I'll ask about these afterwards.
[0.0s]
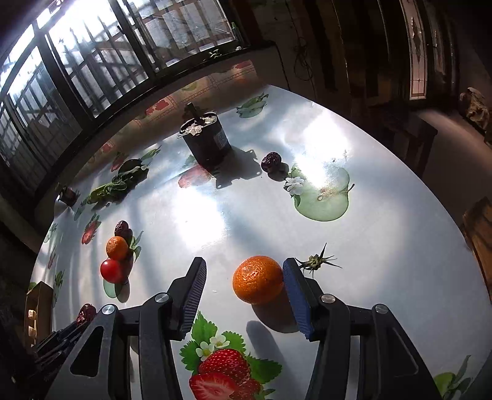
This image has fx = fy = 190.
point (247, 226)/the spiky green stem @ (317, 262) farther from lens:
Point (247, 226)
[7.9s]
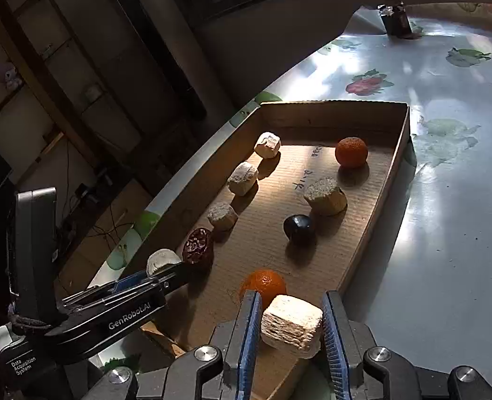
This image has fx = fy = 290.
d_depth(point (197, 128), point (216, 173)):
1.638 meters
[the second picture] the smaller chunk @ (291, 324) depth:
0.116 meters
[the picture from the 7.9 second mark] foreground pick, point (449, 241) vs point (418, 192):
Point (449, 241)
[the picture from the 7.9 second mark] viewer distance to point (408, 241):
0.193 meters
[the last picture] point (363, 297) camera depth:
0.182 meters
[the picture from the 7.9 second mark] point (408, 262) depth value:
0.182 meters
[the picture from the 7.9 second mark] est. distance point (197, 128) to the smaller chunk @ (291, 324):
1.982 meters
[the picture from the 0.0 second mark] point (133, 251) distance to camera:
0.210 meters
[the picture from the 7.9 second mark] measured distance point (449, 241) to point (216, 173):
0.260 meters
